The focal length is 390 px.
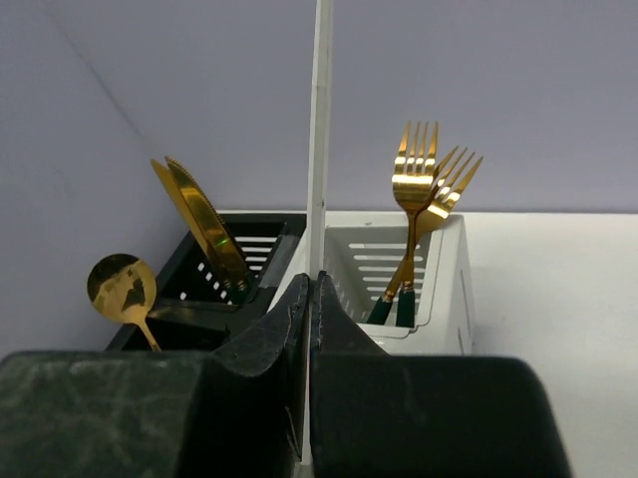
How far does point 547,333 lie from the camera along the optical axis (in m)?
0.303

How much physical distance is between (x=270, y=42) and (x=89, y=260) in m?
0.331

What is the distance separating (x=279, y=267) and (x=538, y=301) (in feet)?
0.723

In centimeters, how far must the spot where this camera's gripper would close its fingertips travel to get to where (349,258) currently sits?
13.9

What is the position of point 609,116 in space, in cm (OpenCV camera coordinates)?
(22.2, -9.5, 30.4)

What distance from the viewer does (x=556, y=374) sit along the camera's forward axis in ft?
0.922

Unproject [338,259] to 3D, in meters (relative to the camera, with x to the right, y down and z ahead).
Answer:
(0.008, 0.016, 0.282)

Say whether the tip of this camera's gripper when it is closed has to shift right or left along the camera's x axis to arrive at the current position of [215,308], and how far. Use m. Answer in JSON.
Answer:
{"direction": "left", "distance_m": 0.066}

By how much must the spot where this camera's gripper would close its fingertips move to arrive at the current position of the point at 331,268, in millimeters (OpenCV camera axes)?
(9, 3, 125)

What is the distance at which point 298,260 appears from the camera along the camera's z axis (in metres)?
0.259

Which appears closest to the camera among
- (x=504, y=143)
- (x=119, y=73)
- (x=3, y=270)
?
(x=504, y=143)

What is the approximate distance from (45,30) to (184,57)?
16.3 cm

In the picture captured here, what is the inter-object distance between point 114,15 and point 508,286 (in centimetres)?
46.3

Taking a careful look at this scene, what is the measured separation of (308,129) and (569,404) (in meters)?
0.331

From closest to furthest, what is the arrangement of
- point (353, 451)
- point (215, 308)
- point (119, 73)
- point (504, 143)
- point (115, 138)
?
point (353, 451) → point (215, 308) → point (504, 143) → point (119, 73) → point (115, 138)

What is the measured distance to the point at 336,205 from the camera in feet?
1.588

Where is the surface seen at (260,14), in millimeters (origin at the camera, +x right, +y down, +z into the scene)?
(-58, -195, 339)

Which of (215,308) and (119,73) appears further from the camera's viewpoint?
(119,73)

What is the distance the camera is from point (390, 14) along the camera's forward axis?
304mm

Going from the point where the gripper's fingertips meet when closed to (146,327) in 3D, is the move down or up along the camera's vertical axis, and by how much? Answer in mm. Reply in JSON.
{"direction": "down", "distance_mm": 43}

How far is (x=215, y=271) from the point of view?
1.021ft

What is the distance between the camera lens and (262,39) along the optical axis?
0.355 metres

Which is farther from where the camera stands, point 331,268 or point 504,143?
point 504,143

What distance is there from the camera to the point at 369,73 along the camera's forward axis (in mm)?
346

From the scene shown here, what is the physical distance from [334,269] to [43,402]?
9.80 inches

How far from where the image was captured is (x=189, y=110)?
453mm

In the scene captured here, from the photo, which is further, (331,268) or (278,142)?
(278,142)
